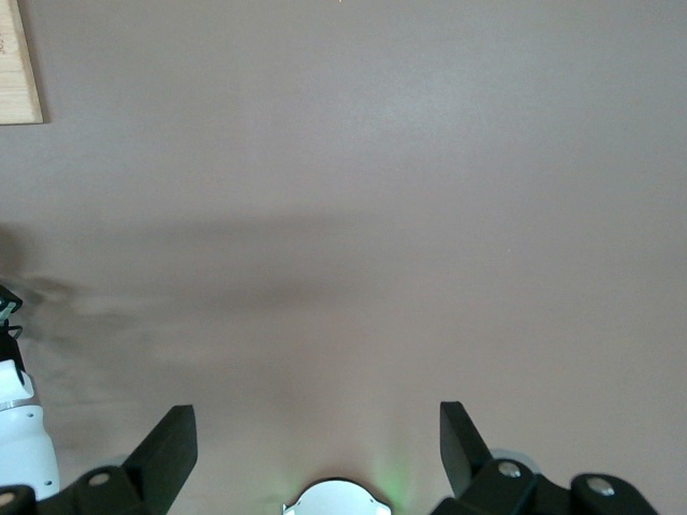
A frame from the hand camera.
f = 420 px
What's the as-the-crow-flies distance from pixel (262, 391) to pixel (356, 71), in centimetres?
50.5 centimetres
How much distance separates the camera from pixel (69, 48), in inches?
Somewhere near 21.8 inches.
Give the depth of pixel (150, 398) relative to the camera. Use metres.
About 0.684 metres.
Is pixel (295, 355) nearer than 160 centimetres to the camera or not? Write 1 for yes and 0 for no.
1
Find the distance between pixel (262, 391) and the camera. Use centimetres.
The camera is 67.6 centimetres from pixel (262, 391).
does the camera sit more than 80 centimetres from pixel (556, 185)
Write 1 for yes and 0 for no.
0
